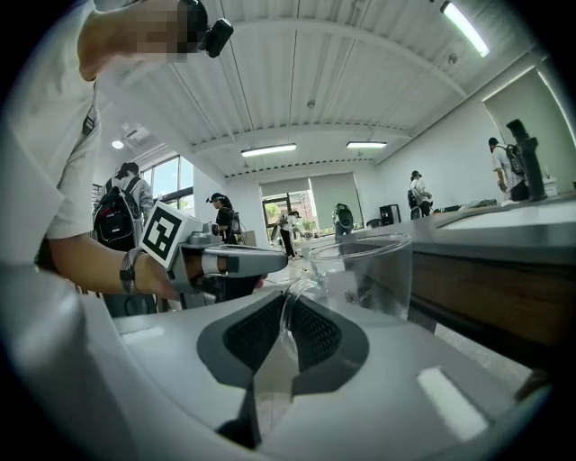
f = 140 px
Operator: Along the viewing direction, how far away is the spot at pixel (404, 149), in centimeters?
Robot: 310.3cm
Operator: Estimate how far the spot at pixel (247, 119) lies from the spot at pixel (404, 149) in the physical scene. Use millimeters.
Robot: 4453mm
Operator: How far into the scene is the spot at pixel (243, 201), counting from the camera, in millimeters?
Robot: 4450mm
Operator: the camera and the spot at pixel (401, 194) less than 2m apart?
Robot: no
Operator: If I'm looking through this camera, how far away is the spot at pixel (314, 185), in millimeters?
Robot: 4650mm
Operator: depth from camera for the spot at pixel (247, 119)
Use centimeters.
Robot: 207.5cm
